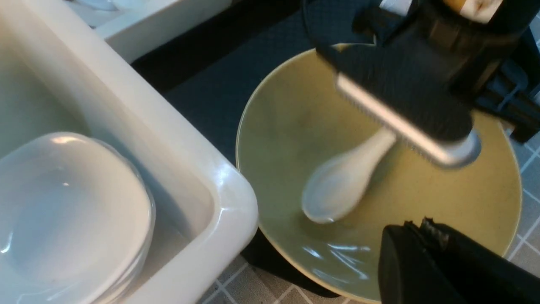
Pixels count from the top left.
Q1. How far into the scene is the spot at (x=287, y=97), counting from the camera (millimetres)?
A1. 323

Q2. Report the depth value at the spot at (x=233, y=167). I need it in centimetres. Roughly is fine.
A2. 21

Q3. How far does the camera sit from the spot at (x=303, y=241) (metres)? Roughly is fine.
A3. 0.31

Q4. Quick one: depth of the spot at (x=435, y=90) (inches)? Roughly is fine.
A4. 7

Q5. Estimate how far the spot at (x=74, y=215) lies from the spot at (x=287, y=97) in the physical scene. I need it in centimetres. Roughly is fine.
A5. 19

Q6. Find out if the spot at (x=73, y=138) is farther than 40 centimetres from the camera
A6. No

